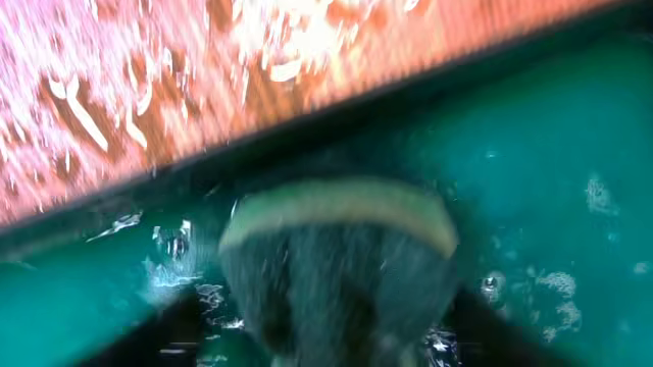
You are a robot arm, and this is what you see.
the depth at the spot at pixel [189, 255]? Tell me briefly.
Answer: In camera coordinates, the spot at pixel [189, 255] has a depth of 9.5 centimeters.
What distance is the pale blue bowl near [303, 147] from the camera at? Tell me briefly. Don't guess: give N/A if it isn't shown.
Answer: N/A
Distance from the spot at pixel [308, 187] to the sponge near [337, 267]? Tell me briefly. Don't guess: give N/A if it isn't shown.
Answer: Going straight from the sponge near [337, 267] to the spot at pixel [308, 187] covers 2.1 centimeters.
